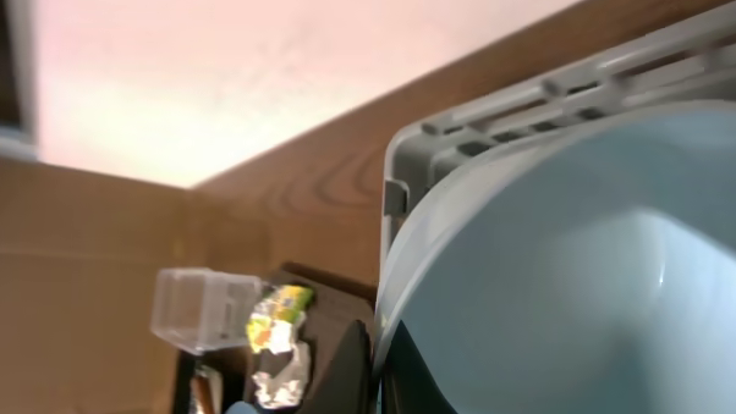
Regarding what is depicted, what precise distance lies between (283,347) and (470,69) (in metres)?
0.435

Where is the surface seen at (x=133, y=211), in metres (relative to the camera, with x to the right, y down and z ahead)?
(-0.631, 0.013, 1.063)

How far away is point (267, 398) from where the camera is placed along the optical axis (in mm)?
515

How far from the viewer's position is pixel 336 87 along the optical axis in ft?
1.602

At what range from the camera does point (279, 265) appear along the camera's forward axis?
646mm

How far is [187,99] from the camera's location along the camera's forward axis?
55.1cm

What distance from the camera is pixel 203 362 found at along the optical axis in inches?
31.89

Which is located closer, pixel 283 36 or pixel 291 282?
pixel 283 36

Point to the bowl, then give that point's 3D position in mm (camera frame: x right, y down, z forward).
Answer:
[567,270], at (69, 22, 137)

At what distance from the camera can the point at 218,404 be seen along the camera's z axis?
0.736m

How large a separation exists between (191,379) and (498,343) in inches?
34.53

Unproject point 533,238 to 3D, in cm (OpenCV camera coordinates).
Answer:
(5.5, 1.1, 13.1)

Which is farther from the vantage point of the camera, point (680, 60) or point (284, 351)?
point (284, 351)

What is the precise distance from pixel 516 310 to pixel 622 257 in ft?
0.134

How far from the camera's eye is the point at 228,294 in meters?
0.632

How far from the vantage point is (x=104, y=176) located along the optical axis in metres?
1.030

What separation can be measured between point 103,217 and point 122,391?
17.54 inches

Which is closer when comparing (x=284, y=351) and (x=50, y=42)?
(x=50, y=42)
